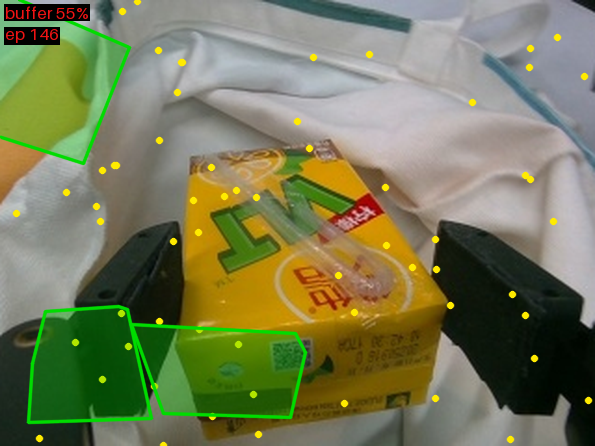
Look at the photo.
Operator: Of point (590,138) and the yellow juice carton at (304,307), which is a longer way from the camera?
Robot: Point (590,138).
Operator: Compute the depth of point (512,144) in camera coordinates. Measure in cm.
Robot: 17.4cm.
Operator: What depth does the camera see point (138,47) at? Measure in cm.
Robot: 19.6cm.
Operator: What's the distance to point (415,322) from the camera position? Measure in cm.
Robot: 8.7cm.
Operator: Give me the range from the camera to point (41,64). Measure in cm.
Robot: 15.2cm.
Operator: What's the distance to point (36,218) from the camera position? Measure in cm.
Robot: 10.7cm.
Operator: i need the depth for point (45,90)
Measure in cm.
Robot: 14.7cm.
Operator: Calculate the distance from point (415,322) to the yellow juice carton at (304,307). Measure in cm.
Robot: 2.4cm.
